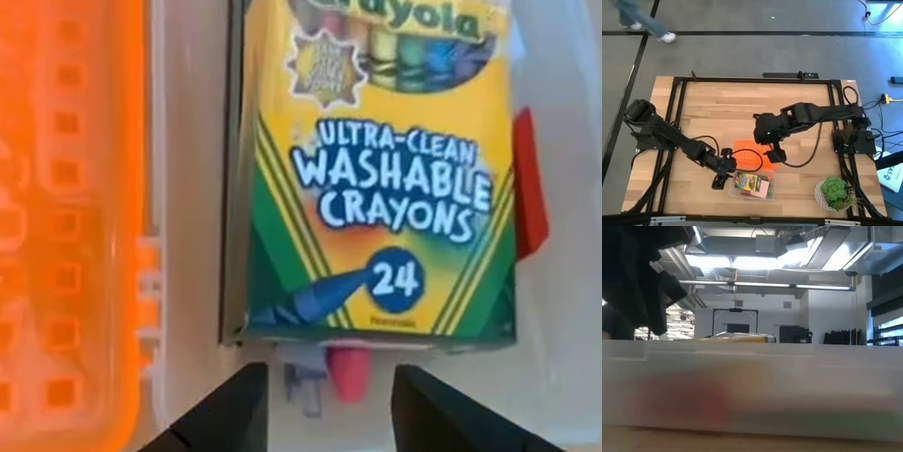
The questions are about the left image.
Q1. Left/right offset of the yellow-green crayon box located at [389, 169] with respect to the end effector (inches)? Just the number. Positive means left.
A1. -0.6

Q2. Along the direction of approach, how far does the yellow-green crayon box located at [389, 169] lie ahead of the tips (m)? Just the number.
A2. 0.042

